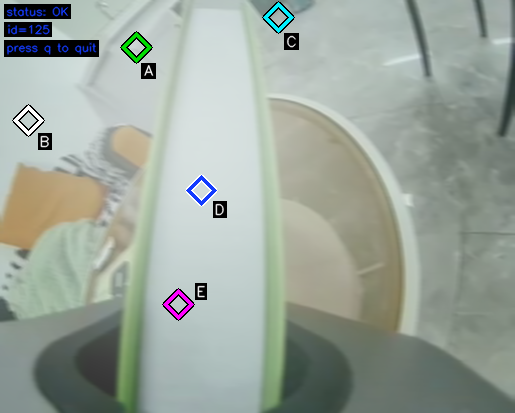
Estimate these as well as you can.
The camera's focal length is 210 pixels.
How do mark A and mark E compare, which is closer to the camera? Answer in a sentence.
Mark E is nearer the lens.
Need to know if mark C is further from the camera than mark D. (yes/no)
Yes.
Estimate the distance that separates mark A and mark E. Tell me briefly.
roughly 101.0 centimetres
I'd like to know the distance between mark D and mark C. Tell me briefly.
Around 211.1 centimetres, point to point.
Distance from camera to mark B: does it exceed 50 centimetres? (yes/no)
Yes.
